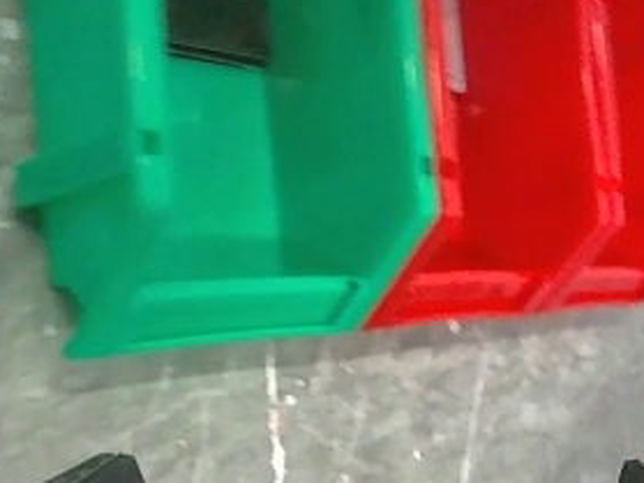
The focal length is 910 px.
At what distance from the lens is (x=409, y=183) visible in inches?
12.79

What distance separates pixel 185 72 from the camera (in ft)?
1.167

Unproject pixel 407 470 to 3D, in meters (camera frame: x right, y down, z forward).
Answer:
(0.040, 0.106, 0.410)

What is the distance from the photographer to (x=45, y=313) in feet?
1.005

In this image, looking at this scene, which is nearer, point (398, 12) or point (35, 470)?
point (35, 470)

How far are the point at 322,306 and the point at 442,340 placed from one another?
0.122 meters

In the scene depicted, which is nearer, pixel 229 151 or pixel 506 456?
pixel 229 151

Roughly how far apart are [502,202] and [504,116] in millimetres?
41

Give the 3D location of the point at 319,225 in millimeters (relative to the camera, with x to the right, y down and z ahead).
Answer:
(0, -6, 359)

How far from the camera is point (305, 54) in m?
0.367

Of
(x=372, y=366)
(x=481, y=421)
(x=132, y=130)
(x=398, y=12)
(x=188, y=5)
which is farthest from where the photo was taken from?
(x=481, y=421)

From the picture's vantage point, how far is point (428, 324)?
1.422 ft

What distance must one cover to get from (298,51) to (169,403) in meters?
0.145

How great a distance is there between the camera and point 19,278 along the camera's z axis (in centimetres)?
30.3

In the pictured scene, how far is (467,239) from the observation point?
0.452 metres

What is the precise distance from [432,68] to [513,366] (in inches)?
7.90

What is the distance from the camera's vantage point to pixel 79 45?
0.940 feet

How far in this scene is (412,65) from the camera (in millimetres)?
328

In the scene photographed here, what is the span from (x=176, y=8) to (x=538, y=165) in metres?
0.180

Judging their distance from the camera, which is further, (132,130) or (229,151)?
(229,151)

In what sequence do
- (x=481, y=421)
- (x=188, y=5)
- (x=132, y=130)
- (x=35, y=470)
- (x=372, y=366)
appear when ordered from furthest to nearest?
1. (x=481, y=421)
2. (x=372, y=366)
3. (x=188, y=5)
4. (x=35, y=470)
5. (x=132, y=130)

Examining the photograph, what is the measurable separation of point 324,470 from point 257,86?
16.0 centimetres

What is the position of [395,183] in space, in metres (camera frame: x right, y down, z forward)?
(0.027, -0.020, 0.330)
